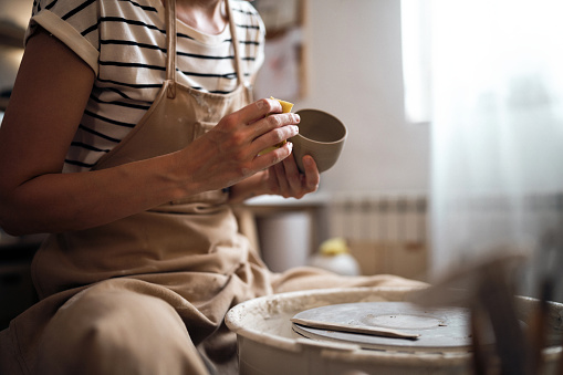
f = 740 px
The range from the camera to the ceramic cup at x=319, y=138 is 116 centimetres.
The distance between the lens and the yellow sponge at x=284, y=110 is 101 centimetres.
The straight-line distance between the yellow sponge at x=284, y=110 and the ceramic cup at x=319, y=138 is 17 centimetres.
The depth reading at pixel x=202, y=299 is 100 centimetres.
